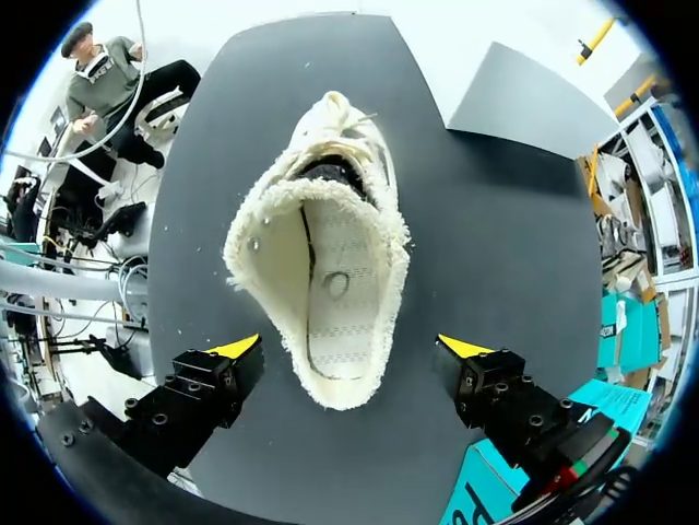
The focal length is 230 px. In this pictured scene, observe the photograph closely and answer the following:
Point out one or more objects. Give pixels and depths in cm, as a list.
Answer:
- shoe (324,257): 20.0 cm

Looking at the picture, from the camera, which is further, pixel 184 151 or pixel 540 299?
pixel 184 151

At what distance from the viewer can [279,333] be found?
0.651ft

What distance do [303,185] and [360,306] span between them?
0.428 feet

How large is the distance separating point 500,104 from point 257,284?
0.29 meters

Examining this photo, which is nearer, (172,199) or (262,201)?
(262,201)

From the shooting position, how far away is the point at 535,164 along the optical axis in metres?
0.23

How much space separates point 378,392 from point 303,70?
1.365 ft

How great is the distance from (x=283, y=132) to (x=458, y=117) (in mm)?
205

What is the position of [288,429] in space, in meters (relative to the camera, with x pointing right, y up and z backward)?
(-0.063, -0.174, -0.184)

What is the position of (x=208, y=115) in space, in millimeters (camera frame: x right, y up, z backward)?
(-207, 209, -239)

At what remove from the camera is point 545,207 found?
0.723 ft

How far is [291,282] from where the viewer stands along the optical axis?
0.528 ft

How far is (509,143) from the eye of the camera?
232 mm

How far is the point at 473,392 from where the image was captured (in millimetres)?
65

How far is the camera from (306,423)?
7.30 inches

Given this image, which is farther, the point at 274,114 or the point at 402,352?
the point at 274,114

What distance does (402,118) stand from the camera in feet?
0.77
